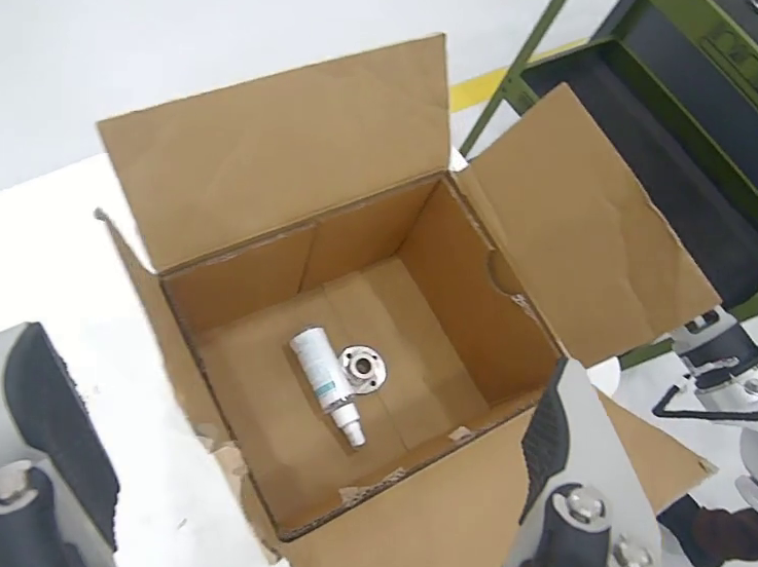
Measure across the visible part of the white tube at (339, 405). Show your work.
Real size ≈ 13.5 cm
Endpoints: (304, 331), (359, 445)
Apparent size = √((359 - 304)² + (445 - 331)²) = 127 px
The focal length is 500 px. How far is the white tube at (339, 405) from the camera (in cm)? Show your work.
Distance = focal length · real size / apparent size = 500 · 13.5 / 127 = 53.1 cm
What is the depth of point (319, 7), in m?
1.62
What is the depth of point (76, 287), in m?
0.56
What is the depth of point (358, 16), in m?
1.64
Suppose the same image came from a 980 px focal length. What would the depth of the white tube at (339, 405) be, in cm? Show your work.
Distance = focal length · real size / apparent size = 980 · 13.5 / 127 = 104.2 cm
